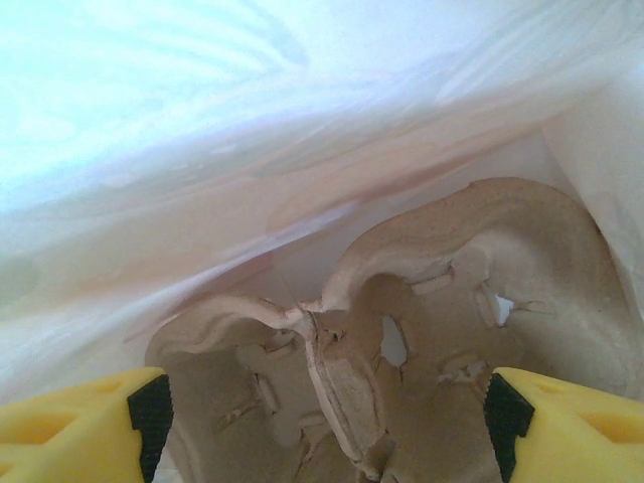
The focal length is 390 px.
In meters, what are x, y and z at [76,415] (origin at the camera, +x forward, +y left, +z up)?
(0.069, 0.044, -0.031)

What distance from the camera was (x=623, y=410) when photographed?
0.071 meters

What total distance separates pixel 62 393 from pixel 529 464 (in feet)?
0.303

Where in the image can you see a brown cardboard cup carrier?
[403, 332]

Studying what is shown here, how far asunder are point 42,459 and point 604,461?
0.081m

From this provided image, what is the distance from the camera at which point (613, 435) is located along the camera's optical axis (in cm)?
7.1

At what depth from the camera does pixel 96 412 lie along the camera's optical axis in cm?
6.9

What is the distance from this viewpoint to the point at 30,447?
61mm

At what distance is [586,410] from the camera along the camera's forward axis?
0.071 metres

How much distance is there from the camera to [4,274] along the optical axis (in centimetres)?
23.5

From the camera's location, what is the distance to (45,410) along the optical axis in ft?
0.235

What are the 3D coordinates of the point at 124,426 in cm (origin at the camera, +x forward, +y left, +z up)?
(7.5, 3.9, -3.6)

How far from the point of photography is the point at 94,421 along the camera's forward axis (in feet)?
0.218
